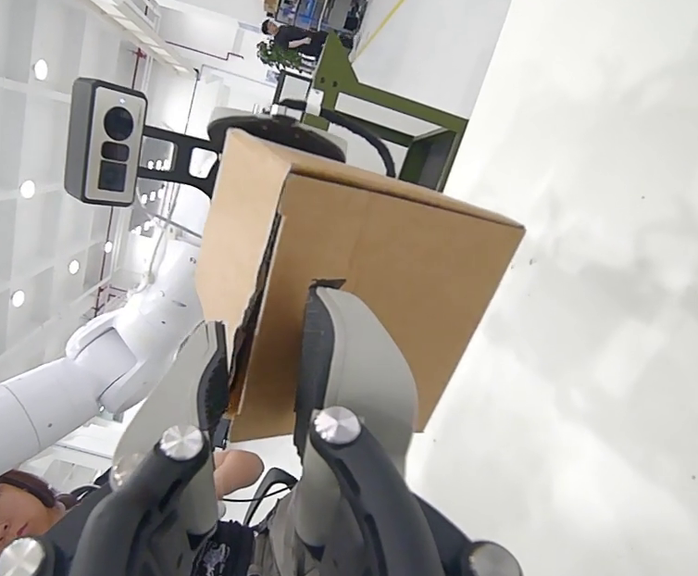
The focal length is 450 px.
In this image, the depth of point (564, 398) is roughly 301 mm.
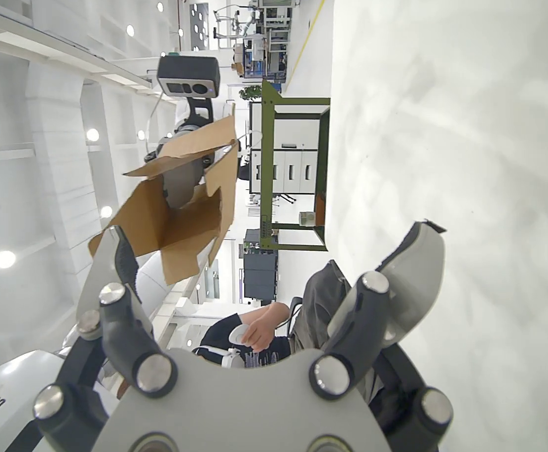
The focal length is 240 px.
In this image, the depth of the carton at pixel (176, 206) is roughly 226 mm.
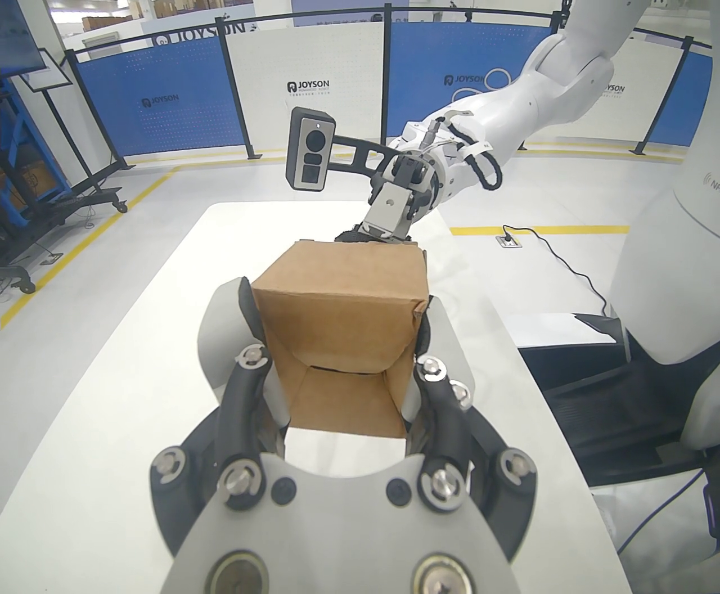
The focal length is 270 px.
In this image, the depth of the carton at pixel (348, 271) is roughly 126 mm.
